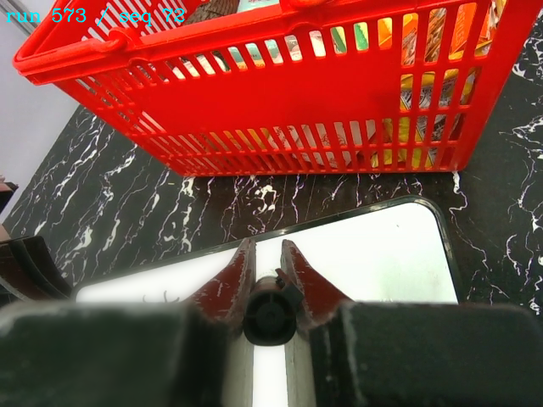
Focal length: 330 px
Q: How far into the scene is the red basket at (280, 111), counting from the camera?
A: It's about 0.31 meters away.
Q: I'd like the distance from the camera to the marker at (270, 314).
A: 0.09 meters or so.
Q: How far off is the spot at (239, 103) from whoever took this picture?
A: The camera is 0.31 meters from the spot at (239, 103).
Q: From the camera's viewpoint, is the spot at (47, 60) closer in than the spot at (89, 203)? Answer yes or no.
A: Yes
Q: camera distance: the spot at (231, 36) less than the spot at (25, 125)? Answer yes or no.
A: Yes
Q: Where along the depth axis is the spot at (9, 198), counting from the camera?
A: About 0.29 meters from the camera.
